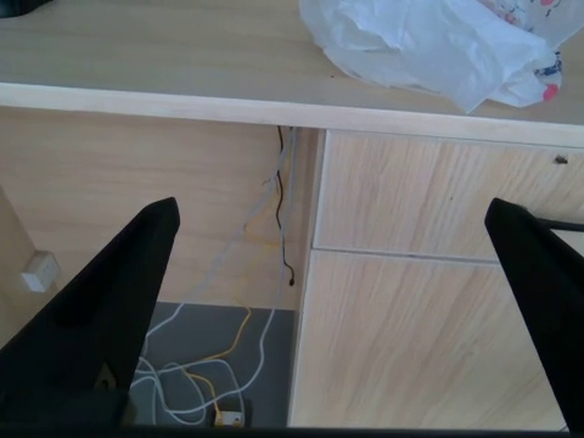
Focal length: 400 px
> what is distance of the bag at pixel (441, 41) to the camera
[cm] No need to be exact. Number only.
23
> What is the depth value of the spot at pixel (206, 340)? [cm] No need to be exact. Number only.
120
> Give me the range from the camera to the spot at pixel (76, 94). [cm] No need to be exact. Number only.
29
> How much distance separates the camera from the spot at pixel (396, 164)? [cm] No need to be exact. Number only.
31
> Tell me the distance from the viewpoint to the spot at pixel (229, 397). [cm] No need to be exact. Number only.
108
> i need the depth for the spot at pixel (168, 402)
[cm] No need to be exact. Number only.
108
